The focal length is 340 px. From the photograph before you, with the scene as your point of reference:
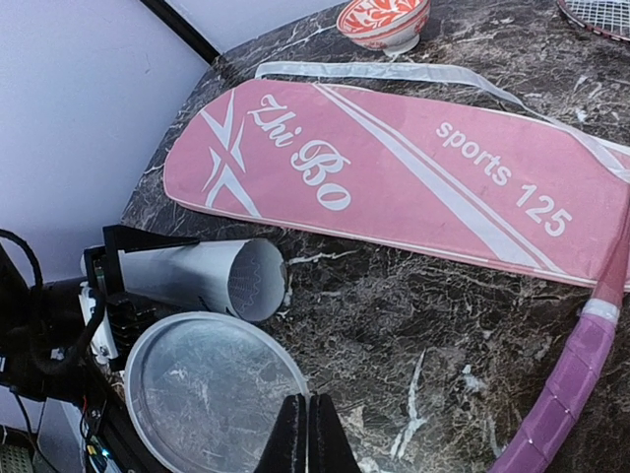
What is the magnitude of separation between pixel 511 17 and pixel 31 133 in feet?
2.582

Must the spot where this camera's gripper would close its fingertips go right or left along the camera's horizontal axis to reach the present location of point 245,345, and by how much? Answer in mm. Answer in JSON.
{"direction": "left", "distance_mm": 20}

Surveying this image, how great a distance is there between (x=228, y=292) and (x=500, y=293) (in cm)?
18.9

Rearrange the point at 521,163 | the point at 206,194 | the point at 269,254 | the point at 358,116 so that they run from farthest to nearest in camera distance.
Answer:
the point at 206,194 → the point at 358,116 → the point at 269,254 → the point at 521,163

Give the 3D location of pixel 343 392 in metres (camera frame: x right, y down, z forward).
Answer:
(0.026, 0.107, 0.216)

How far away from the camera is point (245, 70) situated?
1.883ft

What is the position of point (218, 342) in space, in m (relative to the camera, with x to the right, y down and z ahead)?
(-0.029, 0.035, 0.106)

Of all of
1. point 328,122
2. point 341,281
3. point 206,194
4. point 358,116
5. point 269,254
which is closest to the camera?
point 341,281

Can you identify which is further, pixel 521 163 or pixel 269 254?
pixel 269 254

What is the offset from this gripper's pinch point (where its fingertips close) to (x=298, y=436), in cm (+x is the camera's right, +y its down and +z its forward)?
(-0.2, -0.5, -2.3)

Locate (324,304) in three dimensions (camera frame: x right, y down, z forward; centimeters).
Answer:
(1.4, 5.2, 25.8)

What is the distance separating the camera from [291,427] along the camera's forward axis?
7.4cm

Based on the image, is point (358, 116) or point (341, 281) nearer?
point (341, 281)

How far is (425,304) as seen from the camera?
212 mm

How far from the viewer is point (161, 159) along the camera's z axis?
1.987 feet

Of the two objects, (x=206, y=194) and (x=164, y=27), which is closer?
(x=206, y=194)

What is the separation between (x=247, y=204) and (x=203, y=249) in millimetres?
105

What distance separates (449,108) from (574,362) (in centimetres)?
20.9

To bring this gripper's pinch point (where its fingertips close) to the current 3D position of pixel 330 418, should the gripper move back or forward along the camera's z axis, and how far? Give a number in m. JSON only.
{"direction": "back", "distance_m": 0.017}

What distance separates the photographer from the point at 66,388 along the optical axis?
371mm

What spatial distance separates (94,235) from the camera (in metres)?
0.600

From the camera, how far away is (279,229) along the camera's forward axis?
32.3 cm

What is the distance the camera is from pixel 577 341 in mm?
128

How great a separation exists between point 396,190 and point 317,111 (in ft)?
0.520

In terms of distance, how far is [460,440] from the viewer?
0.522 ft

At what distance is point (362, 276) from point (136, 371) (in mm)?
181

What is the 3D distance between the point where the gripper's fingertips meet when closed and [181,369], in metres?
0.046
